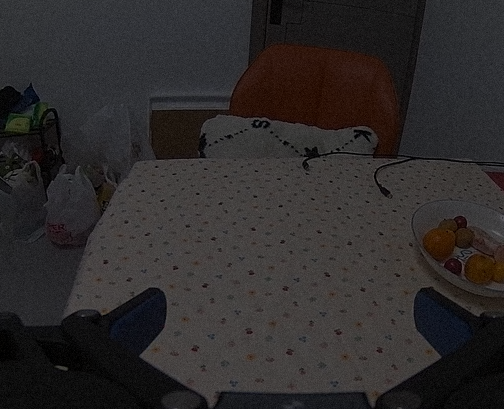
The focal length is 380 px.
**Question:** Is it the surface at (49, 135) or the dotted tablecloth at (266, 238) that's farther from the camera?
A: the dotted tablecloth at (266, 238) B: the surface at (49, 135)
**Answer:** B

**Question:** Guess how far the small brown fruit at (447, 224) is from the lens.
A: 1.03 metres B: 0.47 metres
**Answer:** B

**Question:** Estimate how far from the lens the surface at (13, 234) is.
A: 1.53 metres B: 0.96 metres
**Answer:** A

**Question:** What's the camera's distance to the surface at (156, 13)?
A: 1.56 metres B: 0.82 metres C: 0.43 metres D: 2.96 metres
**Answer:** A

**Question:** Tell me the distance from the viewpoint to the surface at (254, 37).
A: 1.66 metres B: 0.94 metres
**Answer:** A

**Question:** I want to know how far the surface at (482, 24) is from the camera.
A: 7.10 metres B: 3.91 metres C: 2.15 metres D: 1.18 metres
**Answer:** D

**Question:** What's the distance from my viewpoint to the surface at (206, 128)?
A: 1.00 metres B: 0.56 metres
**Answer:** A

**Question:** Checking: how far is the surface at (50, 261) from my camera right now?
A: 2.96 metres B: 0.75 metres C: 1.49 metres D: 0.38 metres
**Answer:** C

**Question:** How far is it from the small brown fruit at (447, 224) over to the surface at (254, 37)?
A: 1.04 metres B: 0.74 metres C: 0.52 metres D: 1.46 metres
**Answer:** D

